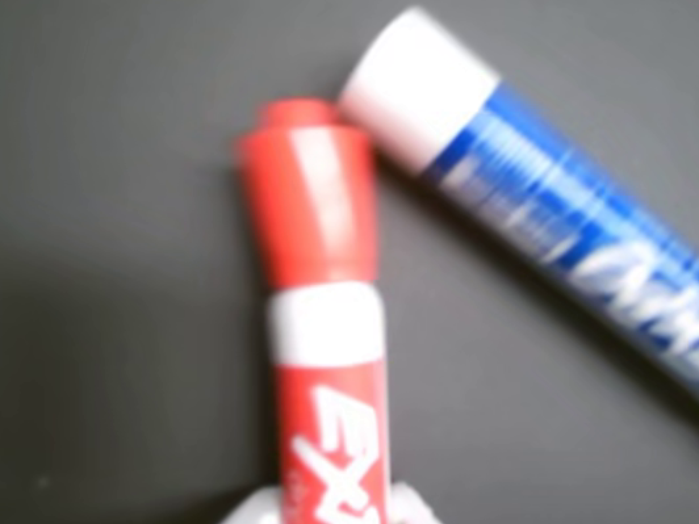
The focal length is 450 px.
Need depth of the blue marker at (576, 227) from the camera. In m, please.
The blue marker at (576, 227) sits about 0.070 meters away.

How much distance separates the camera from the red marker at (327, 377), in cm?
About 6.6 centimeters.

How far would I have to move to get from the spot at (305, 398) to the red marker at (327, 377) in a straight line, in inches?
Estimated: 0.2 inches.

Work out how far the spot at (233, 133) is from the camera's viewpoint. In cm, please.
Estimated at 8.1 centimeters.

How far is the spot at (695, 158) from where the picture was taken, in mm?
Close to 89 millimeters.

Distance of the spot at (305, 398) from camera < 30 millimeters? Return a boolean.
False

